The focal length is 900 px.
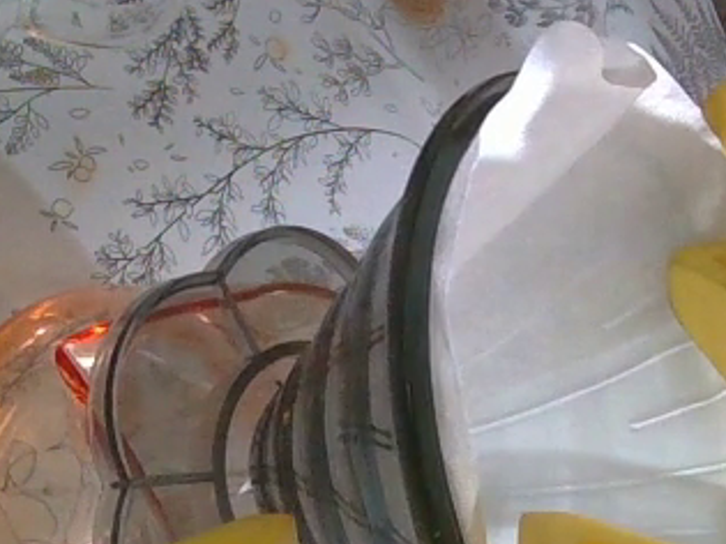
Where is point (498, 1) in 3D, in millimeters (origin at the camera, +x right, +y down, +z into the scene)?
(68, -135, 439)

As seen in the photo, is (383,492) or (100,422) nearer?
(383,492)

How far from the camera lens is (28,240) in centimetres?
24.7

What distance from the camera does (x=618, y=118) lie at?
0.144 m

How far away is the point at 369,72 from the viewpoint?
14.15 inches

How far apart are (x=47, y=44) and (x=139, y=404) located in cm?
15.0

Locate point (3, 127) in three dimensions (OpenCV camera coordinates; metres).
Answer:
(-0.099, -0.040, 0.248)

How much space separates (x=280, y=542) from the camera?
0.085 meters

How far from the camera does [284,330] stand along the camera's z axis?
0.596 feet

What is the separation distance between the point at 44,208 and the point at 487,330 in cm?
14.2

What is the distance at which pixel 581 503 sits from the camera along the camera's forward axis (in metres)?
0.172

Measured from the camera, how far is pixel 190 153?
290 mm

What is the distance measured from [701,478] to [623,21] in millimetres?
418

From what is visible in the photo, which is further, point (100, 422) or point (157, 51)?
point (157, 51)

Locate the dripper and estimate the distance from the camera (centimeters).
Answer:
(376, 432), 10.7 centimeters

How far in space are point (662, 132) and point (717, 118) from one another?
0.192 feet

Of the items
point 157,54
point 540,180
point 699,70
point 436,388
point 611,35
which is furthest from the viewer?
point 699,70

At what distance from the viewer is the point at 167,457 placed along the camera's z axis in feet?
0.515
